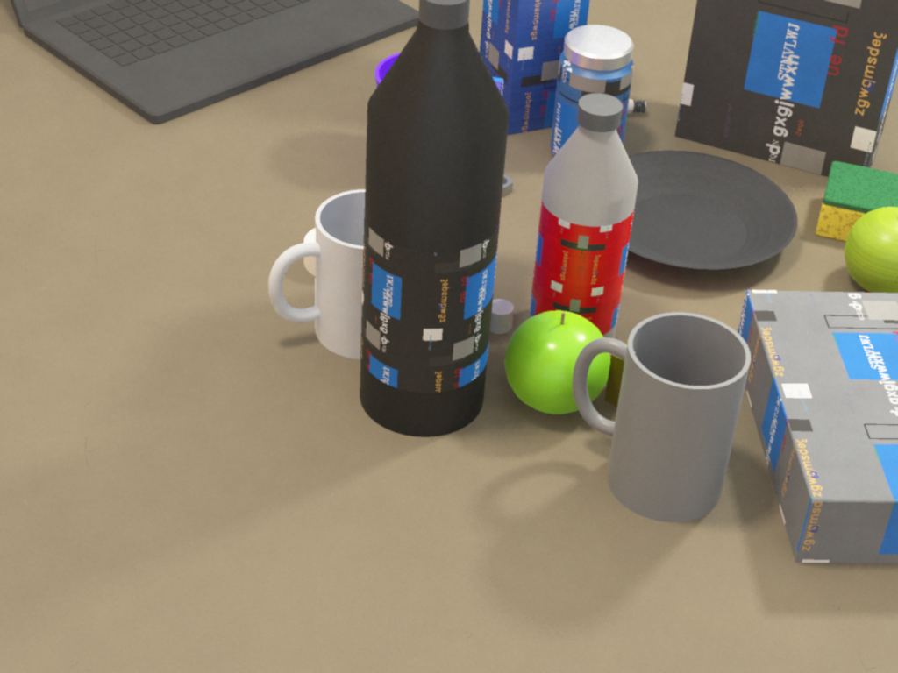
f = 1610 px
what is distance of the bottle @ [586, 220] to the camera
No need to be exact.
1.1 meters.

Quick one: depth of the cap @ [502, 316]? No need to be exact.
1.2 meters.

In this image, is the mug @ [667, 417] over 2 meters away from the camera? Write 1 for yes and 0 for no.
0

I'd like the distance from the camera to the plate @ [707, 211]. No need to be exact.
1.3 meters.

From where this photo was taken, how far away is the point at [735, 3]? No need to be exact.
1.3 meters.

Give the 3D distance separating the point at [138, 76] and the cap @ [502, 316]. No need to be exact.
0.5 meters.

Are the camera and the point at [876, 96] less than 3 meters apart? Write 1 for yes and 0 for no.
1

